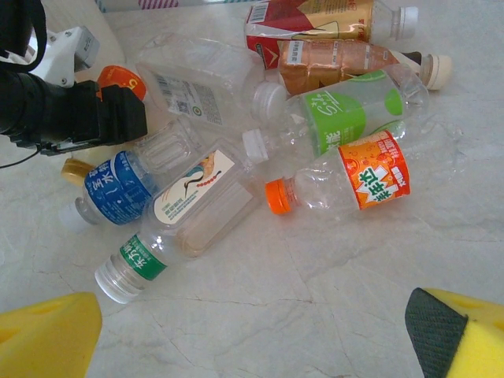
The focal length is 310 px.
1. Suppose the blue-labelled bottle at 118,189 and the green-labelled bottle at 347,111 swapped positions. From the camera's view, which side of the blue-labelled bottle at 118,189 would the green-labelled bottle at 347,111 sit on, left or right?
left
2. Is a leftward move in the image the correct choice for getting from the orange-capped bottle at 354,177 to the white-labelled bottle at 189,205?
yes
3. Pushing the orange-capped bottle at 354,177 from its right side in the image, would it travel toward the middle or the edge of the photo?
the middle
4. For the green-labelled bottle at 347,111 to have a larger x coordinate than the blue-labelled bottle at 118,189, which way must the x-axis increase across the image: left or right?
right
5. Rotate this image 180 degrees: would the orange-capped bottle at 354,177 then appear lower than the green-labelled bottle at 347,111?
no
